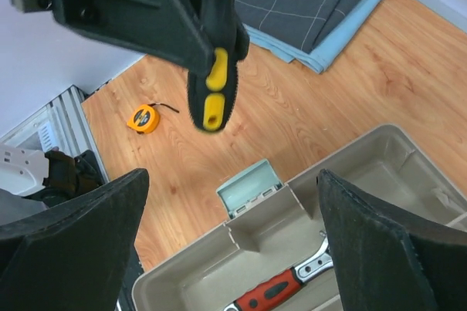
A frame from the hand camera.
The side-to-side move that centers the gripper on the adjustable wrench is 4.9 cm right.
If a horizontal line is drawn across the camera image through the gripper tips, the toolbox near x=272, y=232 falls below it.
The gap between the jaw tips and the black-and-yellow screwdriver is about 4.2 cm.
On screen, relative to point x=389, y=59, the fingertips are lower.
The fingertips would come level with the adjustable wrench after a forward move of 3.0 cm.
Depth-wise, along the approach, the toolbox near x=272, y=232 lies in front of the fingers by 11.7 cm.
